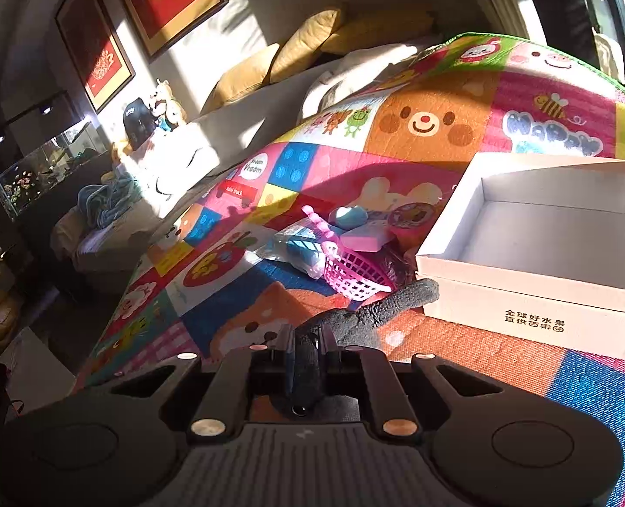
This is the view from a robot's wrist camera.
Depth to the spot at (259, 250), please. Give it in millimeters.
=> 479 millimeters.
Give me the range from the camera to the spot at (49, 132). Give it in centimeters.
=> 195.2 centimeters.
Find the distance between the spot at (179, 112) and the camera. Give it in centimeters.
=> 161.0 centimeters.
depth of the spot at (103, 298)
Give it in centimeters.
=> 179.4 centimeters.
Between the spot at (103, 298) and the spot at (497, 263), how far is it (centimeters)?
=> 218.1 centimeters.
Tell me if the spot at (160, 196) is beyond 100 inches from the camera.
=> No.
